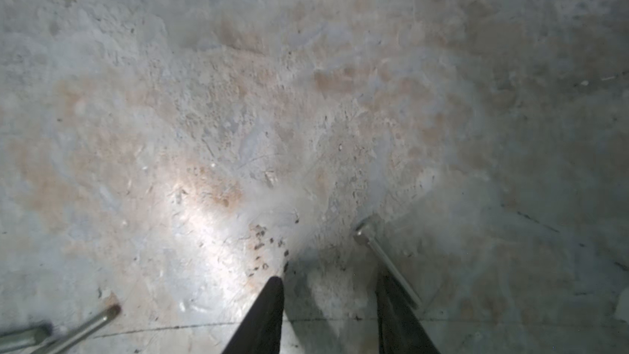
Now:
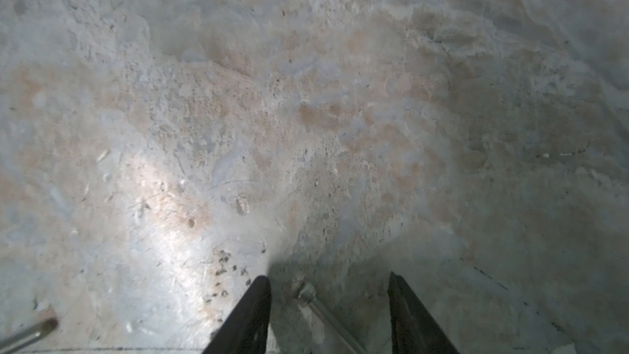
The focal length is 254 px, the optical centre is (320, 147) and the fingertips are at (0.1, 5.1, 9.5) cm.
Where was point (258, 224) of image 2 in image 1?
[288, 195]
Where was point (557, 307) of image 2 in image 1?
[619, 245]
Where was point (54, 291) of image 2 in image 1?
[114, 279]
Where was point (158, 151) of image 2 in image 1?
[188, 138]
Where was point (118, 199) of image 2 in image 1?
[157, 188]
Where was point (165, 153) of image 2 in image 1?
[194, 139]
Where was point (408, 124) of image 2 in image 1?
[427, 74]
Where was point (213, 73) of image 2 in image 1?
[228, 57]
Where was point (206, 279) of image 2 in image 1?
[246, 254]
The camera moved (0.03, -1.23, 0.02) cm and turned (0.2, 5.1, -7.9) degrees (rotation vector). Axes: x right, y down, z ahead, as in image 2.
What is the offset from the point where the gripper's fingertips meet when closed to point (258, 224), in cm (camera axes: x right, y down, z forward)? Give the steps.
Match in image 1: (288, 195)
Lens distortion: small
Without the rotation = (288, 195) rotated by (-0.2, -5.1, 7.9) degrees = (258, 190)
Shift in y = 190 - 224 = -34 px
Pixels from centre = 190 - 147 = 43 px
Depth = (focal length * move down - pixels from centre * move ahead) / shift = (254 * (-1.23) - 43 * 0.02) / (-34) = (-312.42 - 0.86) / (-34) = -313.28 / (-34) = 9.2 cm
Right of the camera: about -2.3 cm
Down from the camera: about 2.6 cm
Offset = (right, down, depth) - fingertips = (-2.3, 2.6, 9.2) - (0.1, 5.1, 9.5) = (-2.4, -2.5, -0.3) cm
If I closed now, would that point be between the fingertips? no
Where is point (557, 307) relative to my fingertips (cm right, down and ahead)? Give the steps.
Match in image 1: (619, 245)
Lens distortion: small, but non-square pixels can throw off triangulation
Depth: about 10.5 cm
Right of the camera: about 9.8 cm
Down from the camera: about 6.2 cm
Offset = (right, down, depth) - fingertips = (9.8, 6.2, 10.5) - (0.1, 5.1, 9.5) = (9.7, 1.1, 1.0) cm
If I closed now, would that point be between the fingertips? no
